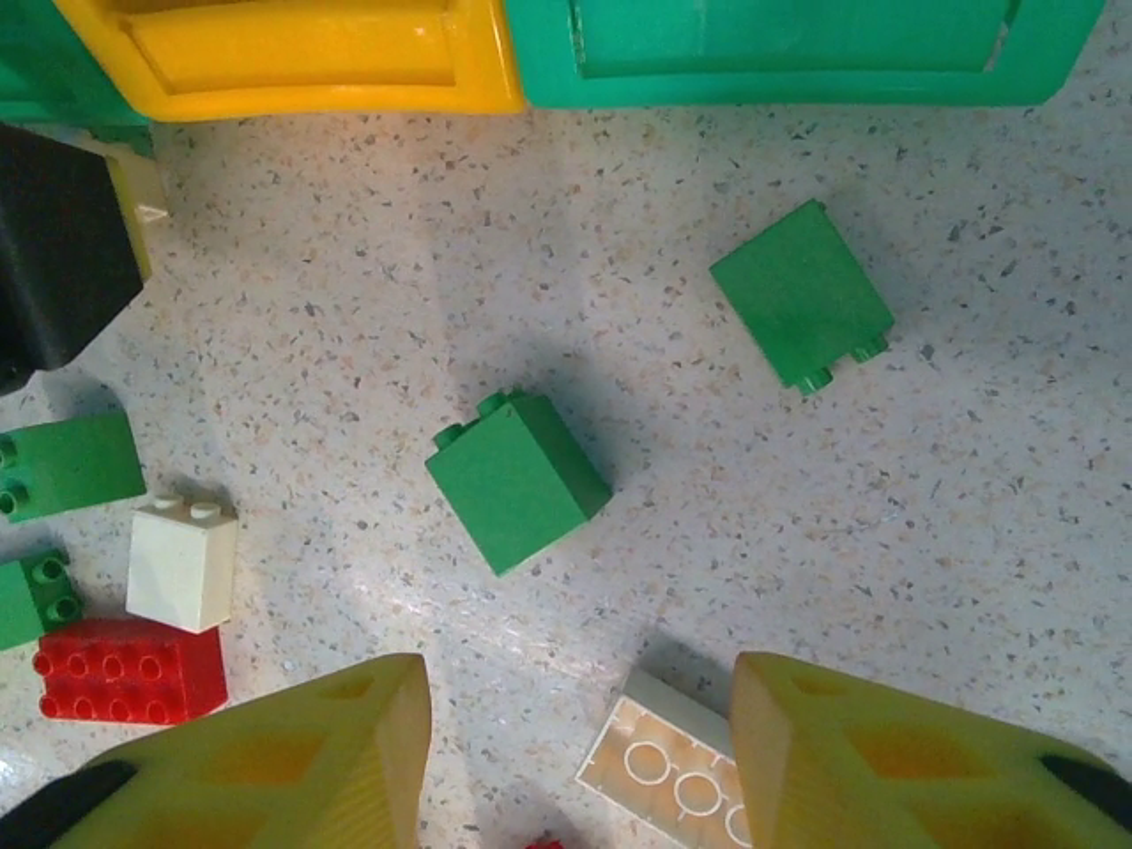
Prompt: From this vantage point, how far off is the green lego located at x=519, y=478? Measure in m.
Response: 0.185 m

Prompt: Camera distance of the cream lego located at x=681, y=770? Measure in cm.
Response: 19.4 cm

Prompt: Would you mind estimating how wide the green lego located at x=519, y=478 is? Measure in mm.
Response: 43 mm

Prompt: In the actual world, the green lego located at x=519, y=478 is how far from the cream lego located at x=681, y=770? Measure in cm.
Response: 9.5 cm

